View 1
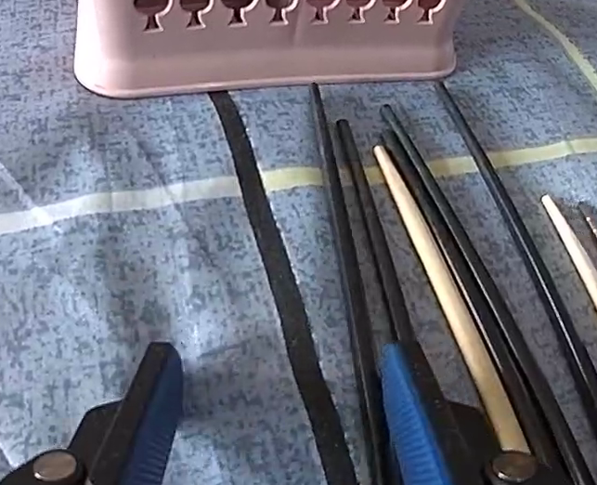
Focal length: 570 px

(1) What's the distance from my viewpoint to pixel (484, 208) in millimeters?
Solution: 172 mm
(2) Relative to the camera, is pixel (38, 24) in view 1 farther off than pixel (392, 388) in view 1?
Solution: yes
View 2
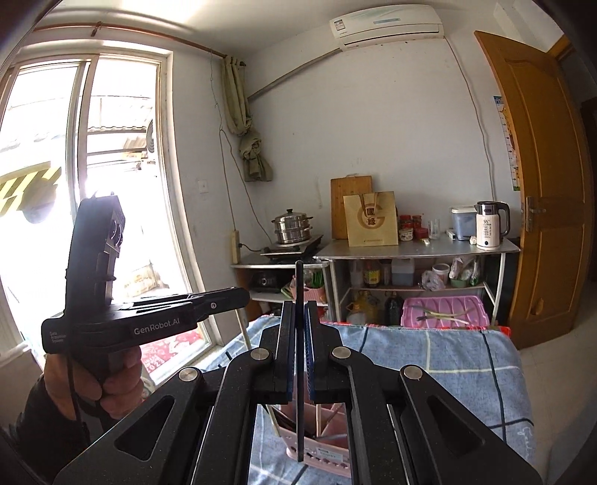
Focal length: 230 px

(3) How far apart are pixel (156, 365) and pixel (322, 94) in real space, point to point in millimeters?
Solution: 2482 mm
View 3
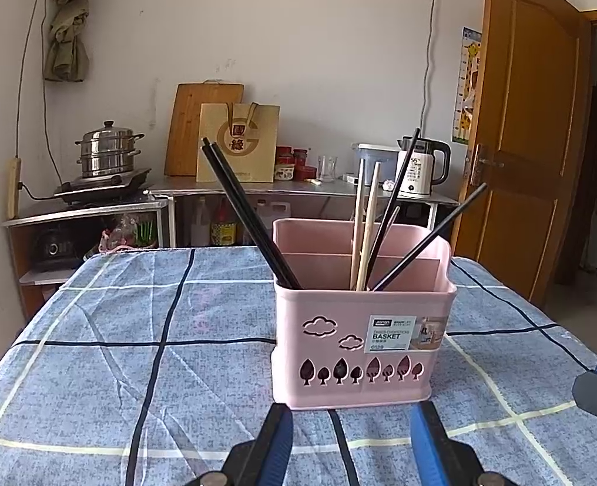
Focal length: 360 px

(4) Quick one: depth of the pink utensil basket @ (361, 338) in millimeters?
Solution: 270 mm
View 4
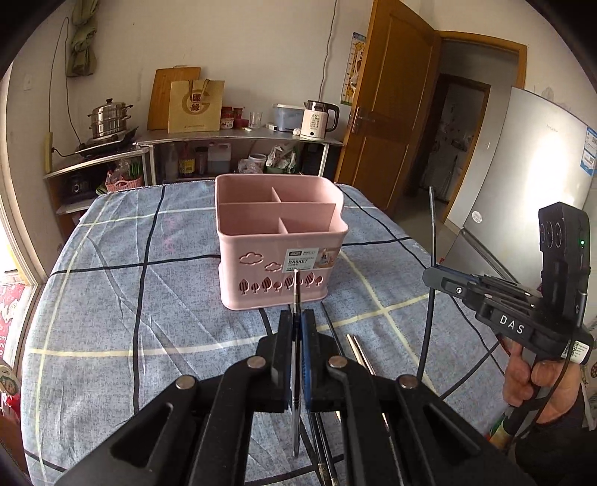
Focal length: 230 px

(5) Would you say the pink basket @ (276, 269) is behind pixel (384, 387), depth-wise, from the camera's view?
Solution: yes
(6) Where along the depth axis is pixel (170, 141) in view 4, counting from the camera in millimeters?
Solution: 918 mm
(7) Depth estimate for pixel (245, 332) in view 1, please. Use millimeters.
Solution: 134 mm
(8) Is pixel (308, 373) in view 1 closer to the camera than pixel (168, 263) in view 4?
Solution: yes
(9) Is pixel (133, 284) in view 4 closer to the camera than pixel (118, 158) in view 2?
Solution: yes
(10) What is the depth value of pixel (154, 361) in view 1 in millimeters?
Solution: 110 mm
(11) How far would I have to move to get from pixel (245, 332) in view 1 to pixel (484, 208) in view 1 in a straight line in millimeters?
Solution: 86 mm
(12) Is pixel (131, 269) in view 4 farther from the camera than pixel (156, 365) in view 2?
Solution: no
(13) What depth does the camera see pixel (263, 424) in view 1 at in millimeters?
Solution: 121 mm
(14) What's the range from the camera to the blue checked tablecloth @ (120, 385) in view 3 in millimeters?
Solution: 290 mm
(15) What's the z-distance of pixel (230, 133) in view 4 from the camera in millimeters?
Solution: 1113 mm
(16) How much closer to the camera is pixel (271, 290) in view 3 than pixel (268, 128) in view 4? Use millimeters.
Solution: 839 mm
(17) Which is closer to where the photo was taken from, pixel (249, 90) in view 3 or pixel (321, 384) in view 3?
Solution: pixel (321, 384) in view 3
